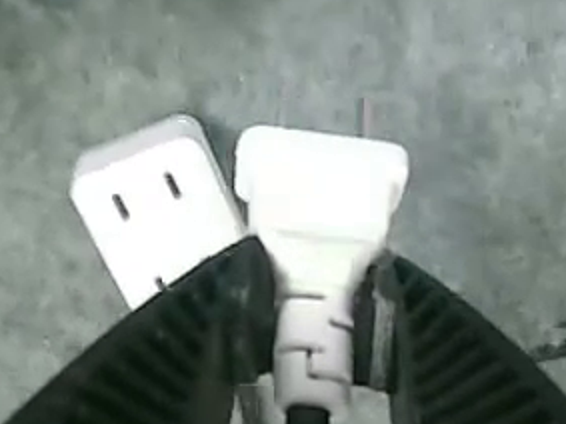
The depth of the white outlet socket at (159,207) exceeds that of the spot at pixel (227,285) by 8.1 cm.
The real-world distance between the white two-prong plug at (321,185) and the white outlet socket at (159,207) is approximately 7.8 cm.
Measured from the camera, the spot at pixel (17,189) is 21.8 cm away.
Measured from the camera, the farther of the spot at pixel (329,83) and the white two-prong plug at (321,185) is the spot at pixel (329,83).
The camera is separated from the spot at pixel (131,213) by 20.5 cm.
